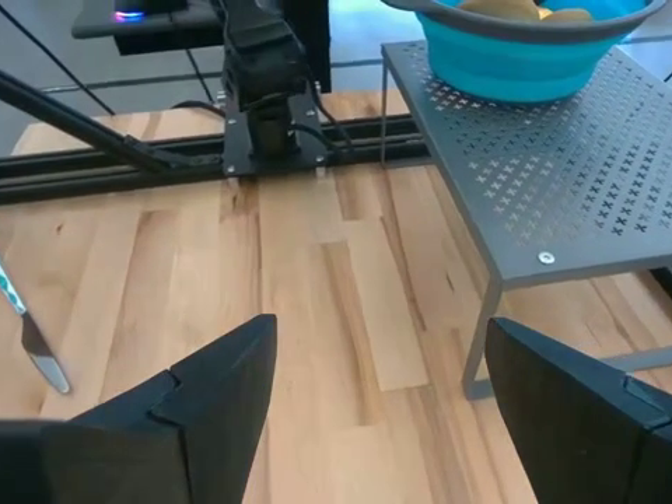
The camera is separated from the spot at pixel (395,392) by 37 cm.
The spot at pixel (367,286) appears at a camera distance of 45 cm.
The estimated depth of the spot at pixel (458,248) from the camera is 48 cm.
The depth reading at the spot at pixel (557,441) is 8 cm.
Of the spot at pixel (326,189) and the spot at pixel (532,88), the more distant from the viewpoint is the spot at pixel (326,189).
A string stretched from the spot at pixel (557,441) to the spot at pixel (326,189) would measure 49 cm.
